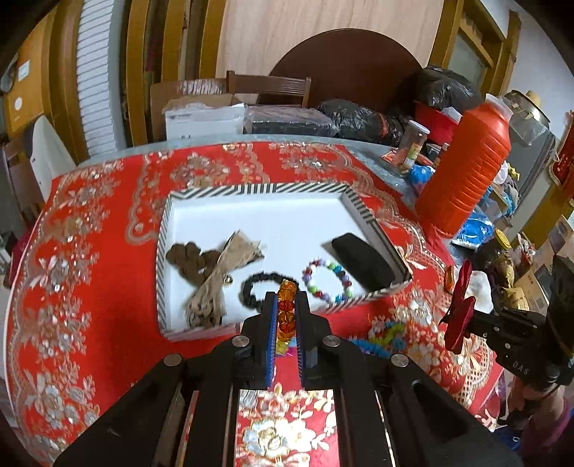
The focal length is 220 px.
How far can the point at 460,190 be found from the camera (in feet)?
1.049

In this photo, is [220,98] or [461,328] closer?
[461,328]

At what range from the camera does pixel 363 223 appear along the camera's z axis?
378mm

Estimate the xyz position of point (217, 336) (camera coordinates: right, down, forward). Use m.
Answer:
(-0.075, 0.103, 0.215)

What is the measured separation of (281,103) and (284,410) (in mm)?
1177

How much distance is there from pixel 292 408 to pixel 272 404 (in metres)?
0.022

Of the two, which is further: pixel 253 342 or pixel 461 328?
pixel 461 328

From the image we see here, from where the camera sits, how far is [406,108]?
106.9cm

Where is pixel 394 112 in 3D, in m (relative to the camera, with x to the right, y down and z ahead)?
(0.631, -0.758, 1.030)

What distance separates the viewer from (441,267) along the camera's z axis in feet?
1.189

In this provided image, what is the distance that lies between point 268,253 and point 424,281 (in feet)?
0.898

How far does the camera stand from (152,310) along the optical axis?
0.727 feet

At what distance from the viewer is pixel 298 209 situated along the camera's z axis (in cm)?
38.5

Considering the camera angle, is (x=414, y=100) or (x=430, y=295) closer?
(x=430, y=295)

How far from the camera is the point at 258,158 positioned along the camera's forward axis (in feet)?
1.639

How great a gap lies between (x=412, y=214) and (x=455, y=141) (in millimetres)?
192

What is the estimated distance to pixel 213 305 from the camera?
219 mm

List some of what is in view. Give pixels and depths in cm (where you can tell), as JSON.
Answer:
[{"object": "leopard bow", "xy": [215, 273], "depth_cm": 23.9}, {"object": "bright plastic bracelet", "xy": [387, 334]}, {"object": "multicoloured bead bracelet", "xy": [327, 280]}, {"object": "tall orange thermos", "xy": [466, 165], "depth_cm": 29.1}, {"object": "black pouch", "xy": [362, 259], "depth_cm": 29.6}, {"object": "black bead bracelet", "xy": [257, 287]}]
